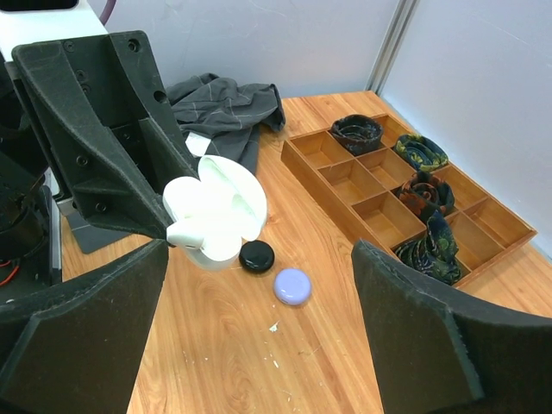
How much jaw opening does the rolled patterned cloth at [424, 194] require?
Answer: About 2.9 inches
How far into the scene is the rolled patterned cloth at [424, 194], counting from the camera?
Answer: About 21.3 inches
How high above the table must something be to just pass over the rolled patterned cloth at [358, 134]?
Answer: About 3.0 inches
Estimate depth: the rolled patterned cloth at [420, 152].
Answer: About 24.7 inches
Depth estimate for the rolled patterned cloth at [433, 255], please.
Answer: About 17.2 inches
